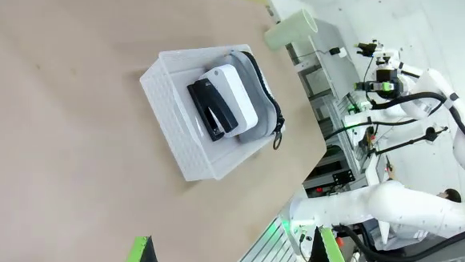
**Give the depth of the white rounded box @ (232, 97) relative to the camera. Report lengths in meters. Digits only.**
0.537

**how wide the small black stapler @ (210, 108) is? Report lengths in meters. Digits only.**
0.053

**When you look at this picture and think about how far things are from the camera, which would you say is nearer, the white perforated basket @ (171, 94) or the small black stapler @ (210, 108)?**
white perforated basket

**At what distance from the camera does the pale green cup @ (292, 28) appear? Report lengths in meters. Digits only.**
0.814

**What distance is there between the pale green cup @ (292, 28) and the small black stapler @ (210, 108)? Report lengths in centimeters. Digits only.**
47.8

